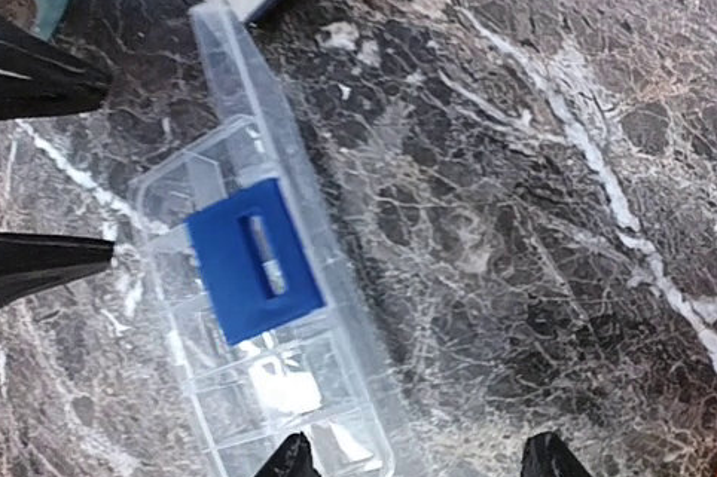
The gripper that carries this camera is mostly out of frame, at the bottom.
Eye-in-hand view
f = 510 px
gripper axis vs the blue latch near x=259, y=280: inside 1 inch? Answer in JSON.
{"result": false}
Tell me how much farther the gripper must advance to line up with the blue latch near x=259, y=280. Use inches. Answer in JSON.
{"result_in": 0.3}
